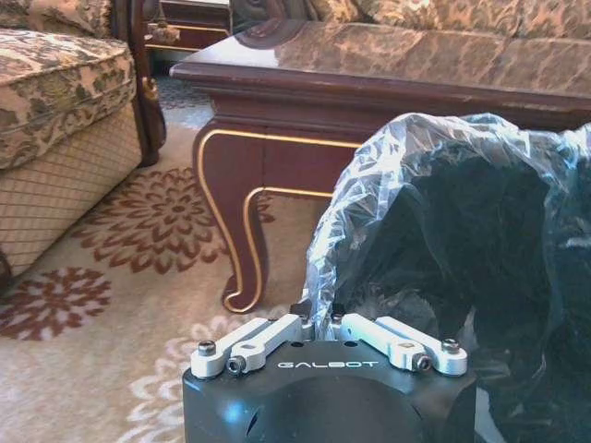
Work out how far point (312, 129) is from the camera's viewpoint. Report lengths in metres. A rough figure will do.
~0.54 metres.

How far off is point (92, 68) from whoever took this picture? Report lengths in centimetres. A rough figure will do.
~81 centimetres.

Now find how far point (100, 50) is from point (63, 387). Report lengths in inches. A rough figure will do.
~29 inches.

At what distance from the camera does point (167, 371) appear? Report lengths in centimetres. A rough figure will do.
~69 centimetres.

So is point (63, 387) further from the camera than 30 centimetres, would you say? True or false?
True.

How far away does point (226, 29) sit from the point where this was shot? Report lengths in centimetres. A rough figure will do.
~155 centimetres.

